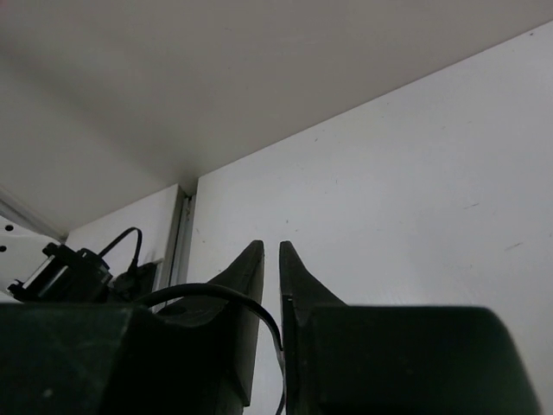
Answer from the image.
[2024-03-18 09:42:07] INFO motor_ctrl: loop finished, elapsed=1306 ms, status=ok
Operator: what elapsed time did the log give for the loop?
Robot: the log gives an elapsed time of 1306 ms.
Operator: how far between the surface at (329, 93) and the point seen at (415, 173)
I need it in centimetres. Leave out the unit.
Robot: 23.2
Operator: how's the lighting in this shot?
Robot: dim and a bit grainy
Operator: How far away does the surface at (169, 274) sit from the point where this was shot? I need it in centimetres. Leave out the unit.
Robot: 51.9
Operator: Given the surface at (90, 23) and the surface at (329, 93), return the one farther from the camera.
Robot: surface at (329, 93)
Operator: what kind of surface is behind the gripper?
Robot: it's a plain, smooth white surface with a few small dark marks on it.
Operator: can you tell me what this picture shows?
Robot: two dark gripper fingers with a black cable curving across them, in front of plain white panels, with some black equipment off to the left.
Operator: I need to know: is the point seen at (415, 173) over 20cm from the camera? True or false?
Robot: True.
